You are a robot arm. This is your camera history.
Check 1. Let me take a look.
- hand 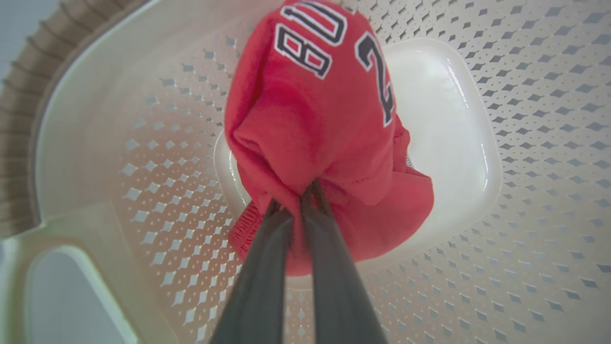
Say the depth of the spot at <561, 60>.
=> 14.8 cm.
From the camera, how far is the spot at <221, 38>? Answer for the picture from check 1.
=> 11.3 cm.
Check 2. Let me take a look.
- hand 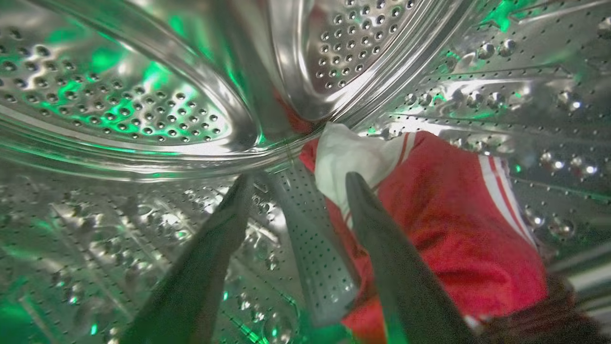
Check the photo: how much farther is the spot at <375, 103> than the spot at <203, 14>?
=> 9.4 cm.
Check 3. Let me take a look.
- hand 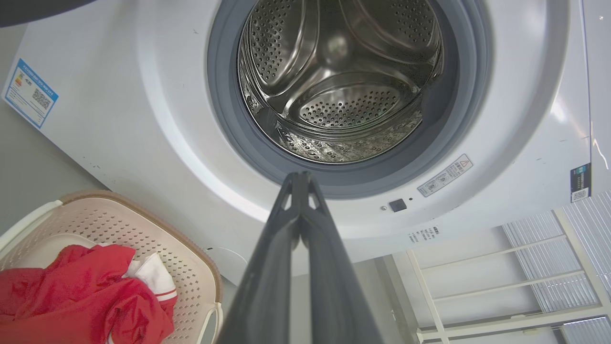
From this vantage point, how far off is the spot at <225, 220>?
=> 44.1 cm.
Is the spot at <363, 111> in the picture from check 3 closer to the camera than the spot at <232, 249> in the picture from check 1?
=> No.
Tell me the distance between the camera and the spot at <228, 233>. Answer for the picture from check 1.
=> 18.1 cm.
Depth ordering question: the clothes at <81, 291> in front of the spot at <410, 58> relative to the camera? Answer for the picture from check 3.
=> Yes.
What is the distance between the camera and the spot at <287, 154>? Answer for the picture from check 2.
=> 32.1 cm.
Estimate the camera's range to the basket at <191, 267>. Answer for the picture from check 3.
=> 43.2 cm.
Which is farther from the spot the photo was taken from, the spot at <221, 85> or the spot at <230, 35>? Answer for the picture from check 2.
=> The spot at <221, 85>.
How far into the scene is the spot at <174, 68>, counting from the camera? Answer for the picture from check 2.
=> 24.7 cm.
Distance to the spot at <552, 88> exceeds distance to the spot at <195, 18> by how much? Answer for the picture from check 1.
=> 6.6 cm.
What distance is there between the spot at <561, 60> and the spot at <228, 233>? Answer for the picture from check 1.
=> 26.5 cm.
